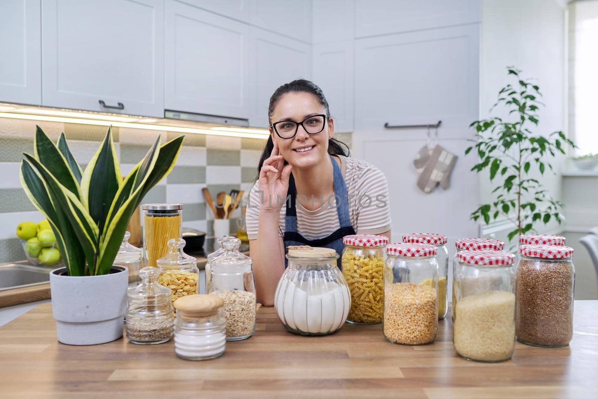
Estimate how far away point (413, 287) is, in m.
0.974
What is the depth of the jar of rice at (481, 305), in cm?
88.3
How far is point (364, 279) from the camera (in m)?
1.099
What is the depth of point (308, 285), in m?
1.015
